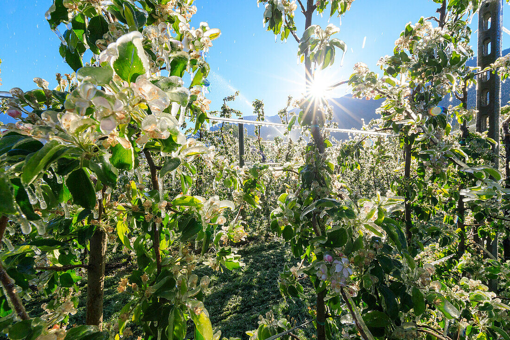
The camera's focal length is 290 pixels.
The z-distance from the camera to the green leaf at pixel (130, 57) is 47.1 cm.
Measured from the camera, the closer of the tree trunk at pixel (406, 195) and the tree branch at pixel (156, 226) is the tree branch.
